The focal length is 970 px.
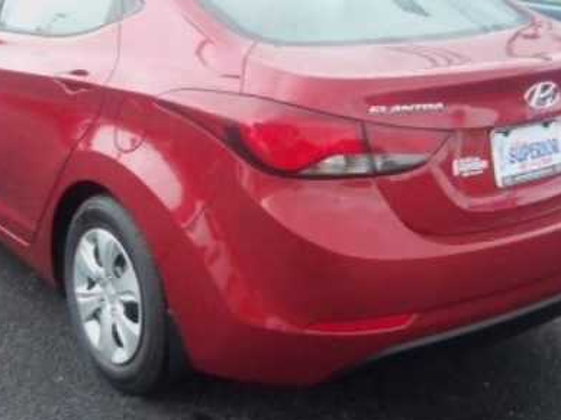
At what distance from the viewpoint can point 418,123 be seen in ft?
8.47

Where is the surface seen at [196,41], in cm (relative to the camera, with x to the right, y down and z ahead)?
(-25, -50, 286)

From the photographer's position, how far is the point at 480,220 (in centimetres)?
272

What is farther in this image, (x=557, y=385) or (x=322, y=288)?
(x=557, y=385)

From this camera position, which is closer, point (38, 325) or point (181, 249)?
point (181, 249)

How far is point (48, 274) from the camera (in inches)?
137

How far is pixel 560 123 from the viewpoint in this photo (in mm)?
2919

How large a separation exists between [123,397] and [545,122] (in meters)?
1.57

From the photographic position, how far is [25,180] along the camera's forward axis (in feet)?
11.4

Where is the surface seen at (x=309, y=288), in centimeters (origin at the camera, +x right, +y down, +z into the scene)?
(8, 21, 256)

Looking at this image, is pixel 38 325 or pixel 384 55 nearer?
pixel 384 55

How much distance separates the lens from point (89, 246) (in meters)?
3.20

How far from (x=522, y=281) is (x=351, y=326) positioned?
0.56 metres

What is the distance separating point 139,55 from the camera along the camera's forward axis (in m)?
2.97

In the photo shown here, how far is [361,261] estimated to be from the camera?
2.54m

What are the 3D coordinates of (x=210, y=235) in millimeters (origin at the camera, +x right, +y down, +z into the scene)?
(-191, 68, 2661)

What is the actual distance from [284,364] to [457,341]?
485mm

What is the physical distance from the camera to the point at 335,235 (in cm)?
252

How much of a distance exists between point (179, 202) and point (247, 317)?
0.38 metres

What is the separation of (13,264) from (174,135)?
1.70 meters

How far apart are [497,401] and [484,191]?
84 centimetres
